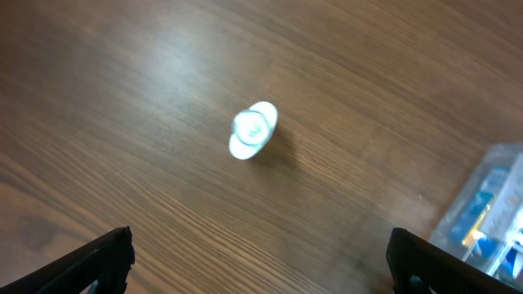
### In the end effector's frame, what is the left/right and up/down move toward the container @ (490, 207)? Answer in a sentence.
The sideways and vertical offset from the gripper's axis to the container @ (490, 207) is 27.0 cm right and 12.8 cm down.

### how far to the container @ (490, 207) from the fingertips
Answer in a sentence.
The straight-line distance between the gripper tips and the container @ (490, 207) is 34.7 cm.

